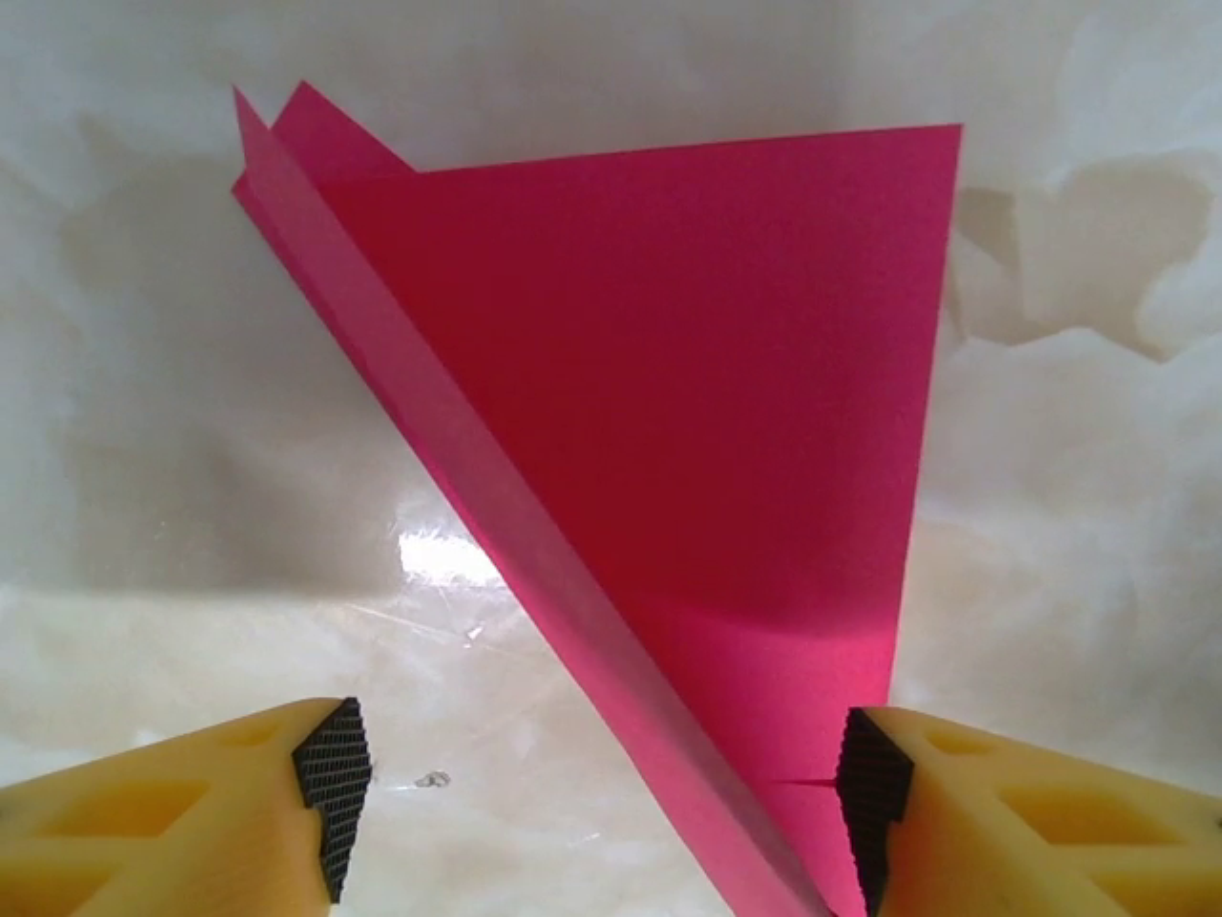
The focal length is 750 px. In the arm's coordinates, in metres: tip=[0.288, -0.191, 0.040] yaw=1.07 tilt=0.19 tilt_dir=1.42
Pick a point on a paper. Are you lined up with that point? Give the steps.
Paper: pixel (676, 339)
Going straight down, the gripper lands at: (577, 634)
Error right in the picture ≈ 0.014 m
Error up in the picture ≈ 0.045 m
Picture right, in the arm's axes = (cos(yaw), sin(yaw)) = (cos(1.07), sin(1.07)) = (0.480, 0.877)
Picture up, in the arm's axes = (-sin(yaw), cos(yaw)) = (-0.877, 0.480)
Move = error right × picture right + error up × picture up = 0.014 × (0.480, 0.877) + 0.045 × (-0.877, 0.480) = (-0.033, 0.034) m
New position = tip + move = (0.288, -0.191) + (-0.033, 0.034) = (0.255, -0.157) m
Distance to move = √((-0.033)² + 0.034²) = 0.047 m
Lined up (within 0.02 m)? 0.047 ≥ 0.02, so no
